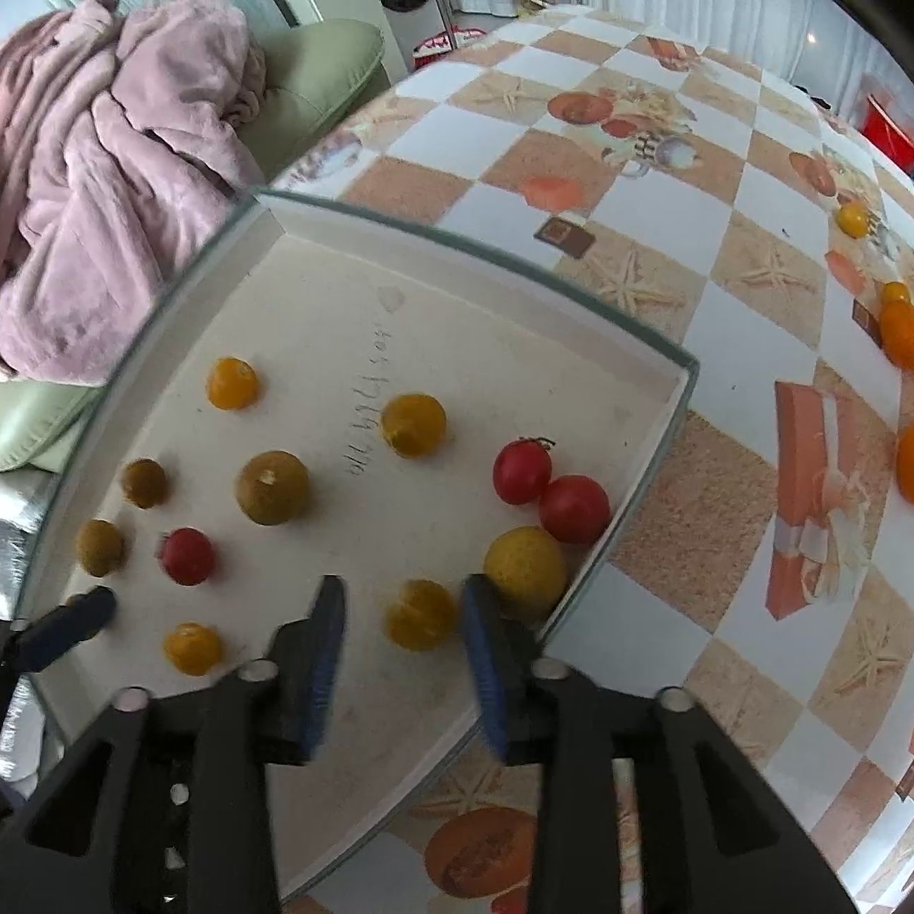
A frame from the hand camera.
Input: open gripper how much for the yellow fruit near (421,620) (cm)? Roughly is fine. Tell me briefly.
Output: Edge to edge, the yellow fruit near (421,620) spans 2 cm.
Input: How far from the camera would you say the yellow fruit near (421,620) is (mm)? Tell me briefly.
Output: The depth of the yellow fruit near (421,620) is 125 mm.
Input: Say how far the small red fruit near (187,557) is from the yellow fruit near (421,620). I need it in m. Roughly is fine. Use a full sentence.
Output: Taking depth into account, the small red fruit near (187,557) and the yellow fruit near (421,620) are 0.09 m apart.
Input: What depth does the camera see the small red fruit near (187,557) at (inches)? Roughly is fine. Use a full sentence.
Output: The small red fruit near (187,557) has a depth from the camera of 6 in.
